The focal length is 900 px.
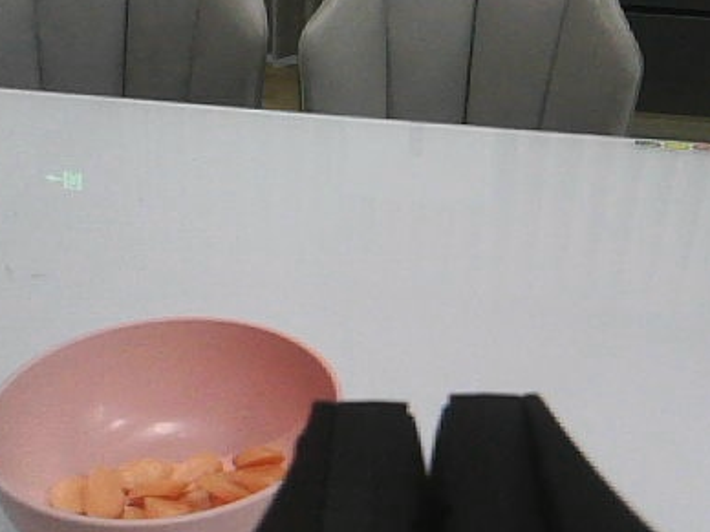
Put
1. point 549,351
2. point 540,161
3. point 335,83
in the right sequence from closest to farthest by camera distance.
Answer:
point 549,351
point 540,161
point 335,83

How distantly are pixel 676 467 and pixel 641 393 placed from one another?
6.0cm

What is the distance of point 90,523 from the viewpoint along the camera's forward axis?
30.3 cm

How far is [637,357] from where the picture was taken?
1.704 feet

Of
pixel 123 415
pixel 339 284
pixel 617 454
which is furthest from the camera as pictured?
pixel 339 284

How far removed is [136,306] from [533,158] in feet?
1.373

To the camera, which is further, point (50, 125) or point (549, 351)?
point (50, 125)

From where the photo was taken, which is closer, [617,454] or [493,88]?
[617,454]

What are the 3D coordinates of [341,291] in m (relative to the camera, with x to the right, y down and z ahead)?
(-0.009, 0.016, 0.579)

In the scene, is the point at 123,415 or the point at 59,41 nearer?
the point at 123,415

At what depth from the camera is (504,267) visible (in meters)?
0.619

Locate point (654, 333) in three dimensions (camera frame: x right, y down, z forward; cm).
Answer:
(18.2, 4.1, 54.4)

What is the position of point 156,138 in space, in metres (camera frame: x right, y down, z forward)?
(-0.182, -0.118, 0.835)

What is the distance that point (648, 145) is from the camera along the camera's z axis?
34.14 inches

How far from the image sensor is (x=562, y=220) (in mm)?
694

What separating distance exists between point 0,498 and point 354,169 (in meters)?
0.505

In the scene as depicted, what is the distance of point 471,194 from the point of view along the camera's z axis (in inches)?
29.07

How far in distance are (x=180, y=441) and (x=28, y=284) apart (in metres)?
0.211

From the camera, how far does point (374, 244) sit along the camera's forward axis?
0.645m

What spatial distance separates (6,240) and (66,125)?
0.256 metres

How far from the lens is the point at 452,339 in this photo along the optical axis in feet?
1.738

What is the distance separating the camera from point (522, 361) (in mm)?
511

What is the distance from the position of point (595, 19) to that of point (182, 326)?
3.090ft
